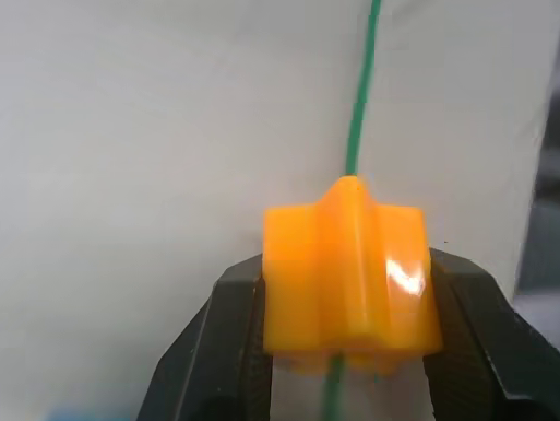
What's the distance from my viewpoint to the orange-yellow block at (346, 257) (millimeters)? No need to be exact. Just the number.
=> 77
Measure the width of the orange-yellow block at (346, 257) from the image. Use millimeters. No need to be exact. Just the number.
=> 32
